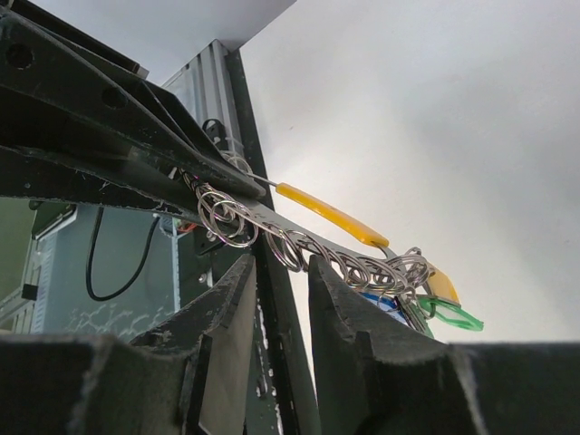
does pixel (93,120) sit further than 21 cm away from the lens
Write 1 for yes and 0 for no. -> 0
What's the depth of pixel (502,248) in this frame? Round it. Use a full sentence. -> Pixel (502,248) appears at a camera distance of 30 cm.
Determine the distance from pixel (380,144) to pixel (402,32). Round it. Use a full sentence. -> The distance from pixel (380,144) to pixel (402,32) is 15 cm.
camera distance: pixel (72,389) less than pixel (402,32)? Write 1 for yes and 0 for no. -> 1
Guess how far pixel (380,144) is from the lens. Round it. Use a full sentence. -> As far as I can tell, pixel (380,144) is 40 cm from the camera.
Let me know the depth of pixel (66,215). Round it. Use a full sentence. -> The z-distance from the camera to pixel (66,215) is 75 cm.
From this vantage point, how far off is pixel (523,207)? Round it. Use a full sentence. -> Along the camera's viewing axis, pixel (523,207) is 30 cm out.
